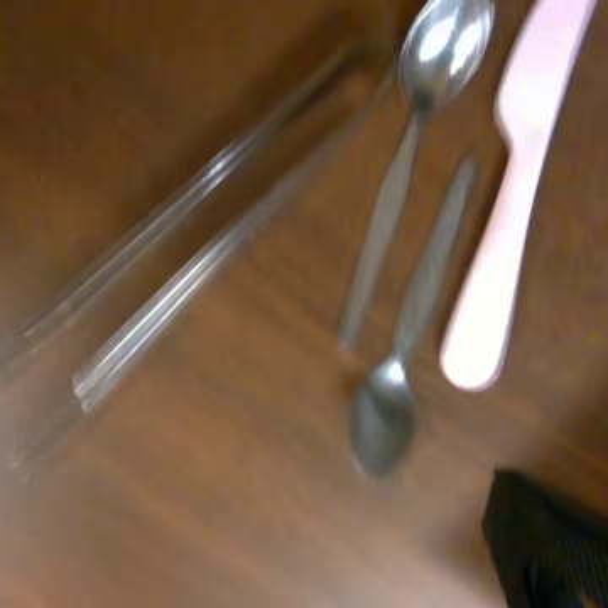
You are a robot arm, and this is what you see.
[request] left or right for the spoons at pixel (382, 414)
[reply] Going by the photo, right.
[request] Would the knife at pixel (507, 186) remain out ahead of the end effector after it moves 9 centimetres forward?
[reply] yes
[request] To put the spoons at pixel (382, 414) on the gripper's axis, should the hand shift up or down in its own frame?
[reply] Move the gripper down.
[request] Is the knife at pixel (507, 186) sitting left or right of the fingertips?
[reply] Going by the photo, right.
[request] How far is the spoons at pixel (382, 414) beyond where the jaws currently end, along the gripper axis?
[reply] It's 0.117 metres.
